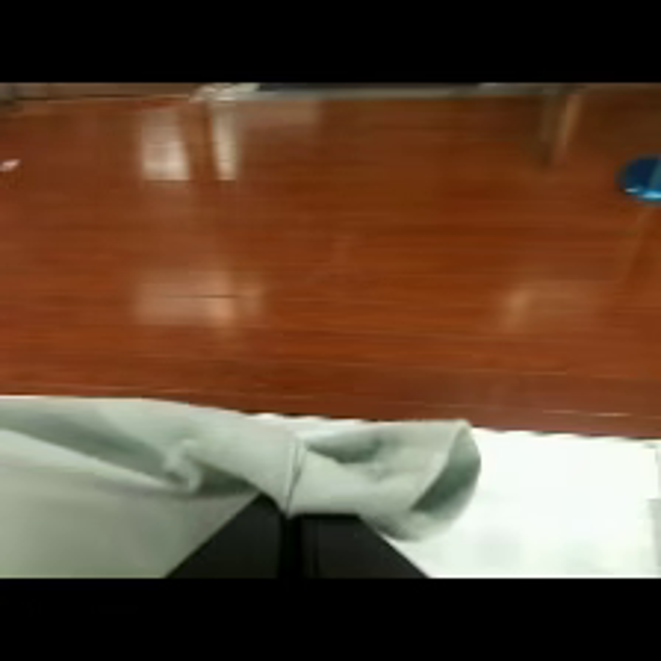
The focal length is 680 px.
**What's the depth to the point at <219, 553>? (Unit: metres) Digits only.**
0.143

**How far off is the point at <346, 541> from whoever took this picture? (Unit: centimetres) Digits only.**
15.0

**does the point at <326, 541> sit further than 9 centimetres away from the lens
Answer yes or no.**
Yes.

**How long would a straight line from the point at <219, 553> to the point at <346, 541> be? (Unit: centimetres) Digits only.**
2.8

